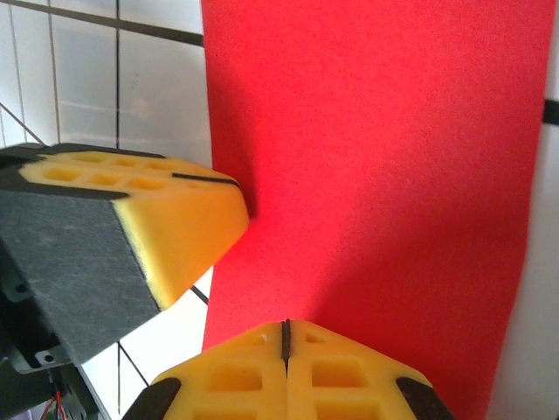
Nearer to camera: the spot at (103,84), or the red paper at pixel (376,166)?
The closer one is the red paper at pixel (376,166).
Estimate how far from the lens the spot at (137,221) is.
The spot at (137,221) sits about 8.8 cm away.
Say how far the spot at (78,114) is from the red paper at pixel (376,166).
~20.7 cm
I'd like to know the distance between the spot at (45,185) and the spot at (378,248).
Straight line: 8.7 cm.
